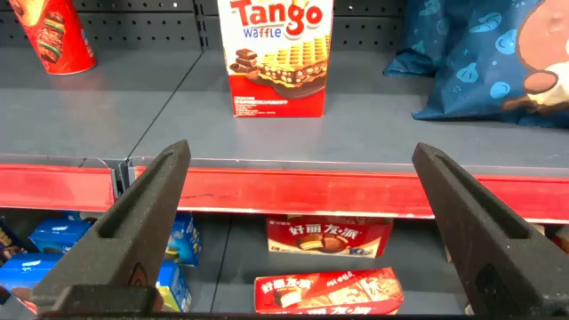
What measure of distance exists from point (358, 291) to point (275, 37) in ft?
1.349

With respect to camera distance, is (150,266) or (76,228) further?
(76,228)

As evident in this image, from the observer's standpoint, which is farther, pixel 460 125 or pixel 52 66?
pixel 52 66

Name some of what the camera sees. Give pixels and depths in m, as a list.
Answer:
- wafer box (277, 54): 0.267 m

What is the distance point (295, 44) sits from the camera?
0.261m

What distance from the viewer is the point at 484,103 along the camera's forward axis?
0.906 ft

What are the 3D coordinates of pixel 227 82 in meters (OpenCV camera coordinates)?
(-0.076, -0.105, 0.386)

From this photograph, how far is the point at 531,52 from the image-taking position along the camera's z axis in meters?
0.248

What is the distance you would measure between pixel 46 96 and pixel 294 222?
446 millimetres

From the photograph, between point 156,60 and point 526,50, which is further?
point 156,60

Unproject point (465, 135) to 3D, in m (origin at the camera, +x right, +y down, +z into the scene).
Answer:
(0.178, -0.025, 0.284)

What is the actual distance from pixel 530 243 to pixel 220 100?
32.0cm

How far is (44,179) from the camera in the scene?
258 mm

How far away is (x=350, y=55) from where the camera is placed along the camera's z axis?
1.499 ft

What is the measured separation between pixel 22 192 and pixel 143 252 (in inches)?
10.72

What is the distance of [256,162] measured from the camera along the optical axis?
25.6 centimetres

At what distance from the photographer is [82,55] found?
15.55 inches

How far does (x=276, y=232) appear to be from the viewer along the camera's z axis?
0.621 metres
